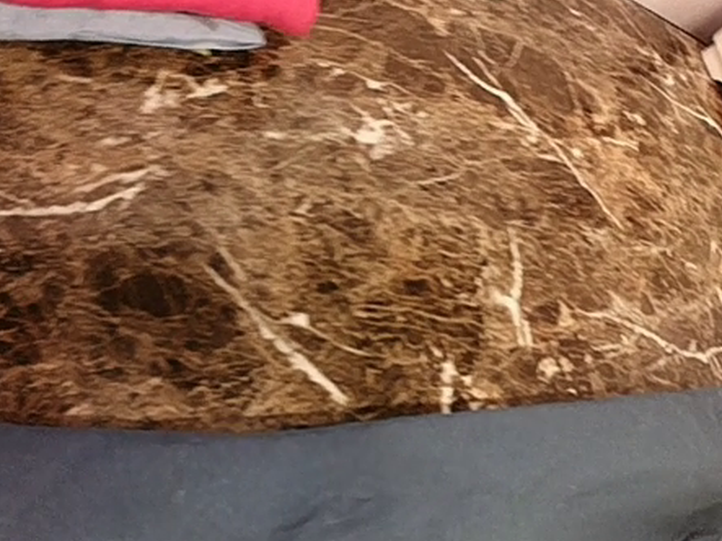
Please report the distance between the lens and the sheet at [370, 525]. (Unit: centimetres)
22.8 centimetres
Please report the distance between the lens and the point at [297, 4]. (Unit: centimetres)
23.6 centimetres
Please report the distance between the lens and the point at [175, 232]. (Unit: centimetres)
23.6 centimetres
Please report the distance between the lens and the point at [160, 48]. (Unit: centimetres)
26.0 centimetres
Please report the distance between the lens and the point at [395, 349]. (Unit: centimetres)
26.2 centimetres
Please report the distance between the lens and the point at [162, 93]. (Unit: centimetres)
25.3 centimetres
